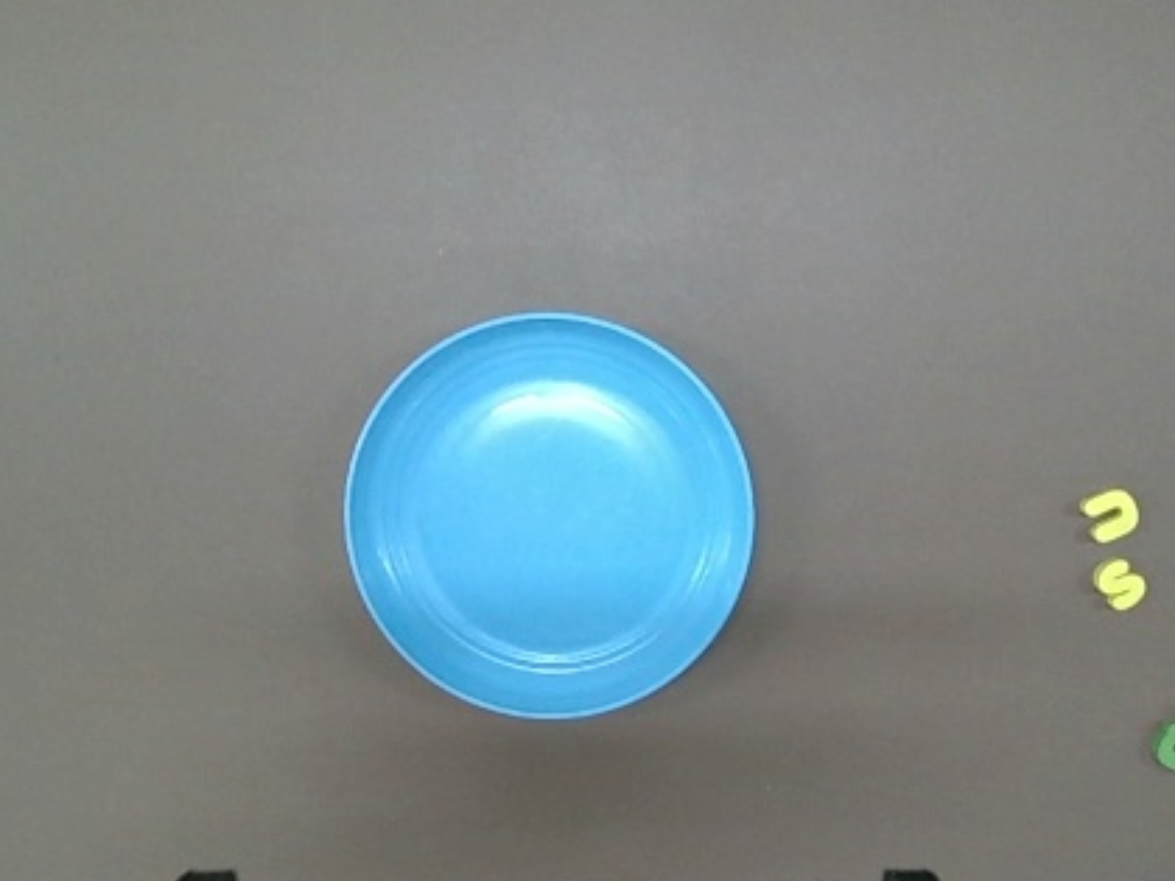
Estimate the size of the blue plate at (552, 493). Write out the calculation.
Actual size ≈ 19.7 cm
Opposite edges: (405, 371), (692, 658)
Size in pixels = √((692 − 405)² + (658 − 371)²) = 406 px
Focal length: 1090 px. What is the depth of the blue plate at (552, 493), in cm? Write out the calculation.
Distance = focal length × actual size ÷ size in pixels = 1090 × 19.7 ÷ 406 = 52.9 cm
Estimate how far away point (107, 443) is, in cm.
54.7
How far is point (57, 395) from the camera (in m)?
0.545
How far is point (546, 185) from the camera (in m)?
0.531
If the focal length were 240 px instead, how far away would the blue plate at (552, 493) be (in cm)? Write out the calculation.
Distance = focal length × actual size ÷ size in pixels = 240 × 19.7 ÷ 406 = 11.6 cm
